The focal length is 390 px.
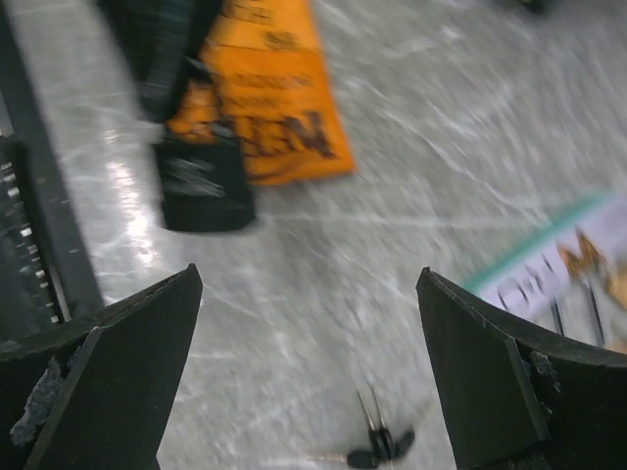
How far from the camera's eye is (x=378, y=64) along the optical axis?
39.8 centimetres

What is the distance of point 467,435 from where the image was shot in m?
0.098

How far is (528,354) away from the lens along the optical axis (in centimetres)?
7.2

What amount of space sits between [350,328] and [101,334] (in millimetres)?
286

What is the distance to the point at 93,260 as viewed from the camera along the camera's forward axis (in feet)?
1.099

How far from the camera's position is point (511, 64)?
0.417m

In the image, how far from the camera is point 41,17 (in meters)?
0.362

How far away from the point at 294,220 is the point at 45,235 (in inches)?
8.69

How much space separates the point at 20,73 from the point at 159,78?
0.922 ft

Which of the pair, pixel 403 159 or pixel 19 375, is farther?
pixel 403 159

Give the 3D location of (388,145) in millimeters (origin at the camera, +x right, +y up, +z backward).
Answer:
(68, 88, -385)

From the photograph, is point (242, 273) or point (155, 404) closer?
point (155, 404)

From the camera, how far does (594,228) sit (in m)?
0.355

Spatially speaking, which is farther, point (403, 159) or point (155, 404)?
point (403, 159)

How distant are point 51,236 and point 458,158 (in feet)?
1.284

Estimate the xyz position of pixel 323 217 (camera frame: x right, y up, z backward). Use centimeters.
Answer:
(0.3, 1.4, -36.6)

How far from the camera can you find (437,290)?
124 mm
